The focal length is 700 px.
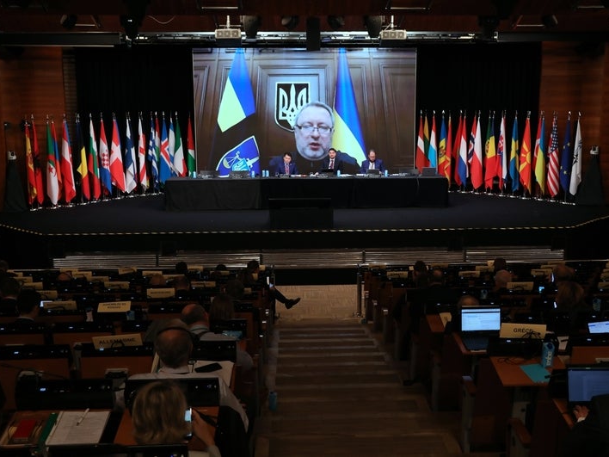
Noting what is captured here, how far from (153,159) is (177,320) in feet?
50.6

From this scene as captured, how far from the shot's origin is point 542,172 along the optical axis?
1823 centimetres

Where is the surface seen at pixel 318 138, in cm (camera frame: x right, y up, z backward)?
(39, 251, -1939)

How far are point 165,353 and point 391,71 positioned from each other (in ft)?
54.6

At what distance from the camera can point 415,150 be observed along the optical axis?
1976 centimetres

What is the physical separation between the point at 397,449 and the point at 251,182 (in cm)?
1133

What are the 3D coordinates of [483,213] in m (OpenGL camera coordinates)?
(4.01, 0.35, -15.58)

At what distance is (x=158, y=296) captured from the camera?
746 centimetres

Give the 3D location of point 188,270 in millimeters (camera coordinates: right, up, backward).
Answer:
(-1687, -614, -10176)

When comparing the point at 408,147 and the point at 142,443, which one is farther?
the point at 408,147

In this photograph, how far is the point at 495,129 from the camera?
20.8 metres

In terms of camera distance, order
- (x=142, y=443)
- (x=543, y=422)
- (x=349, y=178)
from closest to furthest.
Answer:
(x=142, y=443) < (x=543, y=422) < (x=349, y=178)

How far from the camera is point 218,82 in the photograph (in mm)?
19146

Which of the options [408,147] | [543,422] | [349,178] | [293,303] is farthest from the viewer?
[408,147]

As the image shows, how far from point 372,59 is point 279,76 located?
2.58 meters

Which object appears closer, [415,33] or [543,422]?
[543,422]

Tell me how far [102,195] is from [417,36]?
9233 millimetres

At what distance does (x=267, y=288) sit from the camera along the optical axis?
9.15m

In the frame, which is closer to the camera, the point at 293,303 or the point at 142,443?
the point at 142,443

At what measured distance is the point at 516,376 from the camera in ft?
15.3

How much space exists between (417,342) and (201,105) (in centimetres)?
1390

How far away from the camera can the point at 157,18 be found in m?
16.1

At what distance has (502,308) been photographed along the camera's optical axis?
6.73 m
